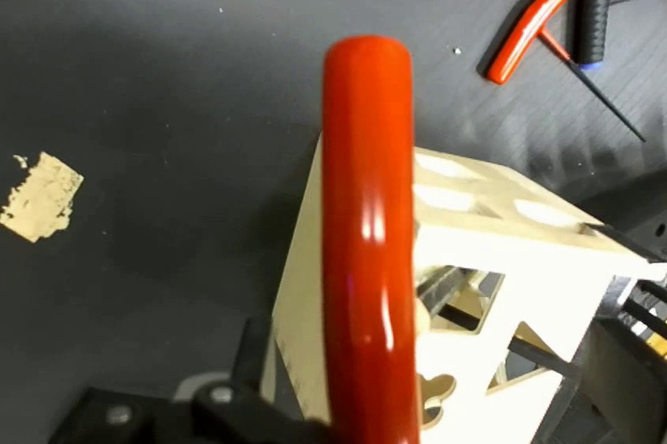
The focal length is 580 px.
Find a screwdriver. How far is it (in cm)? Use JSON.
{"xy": [547, 38], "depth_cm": 34.9}
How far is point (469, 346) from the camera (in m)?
0.28
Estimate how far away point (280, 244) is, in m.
0.37
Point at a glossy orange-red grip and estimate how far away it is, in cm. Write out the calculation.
Position in the image: (366, 74)
Endpoints: (323, 255), (412, 253)
Span in the image = sqrt((412 - 323)^2 + (255 - 253)^2) = 89 px
Actual span: about 1.7 cm
Distance = focal length * actual span / span in the image = 580 * 1.7 / 89 = 11.1 cm
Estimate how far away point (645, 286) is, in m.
0.42
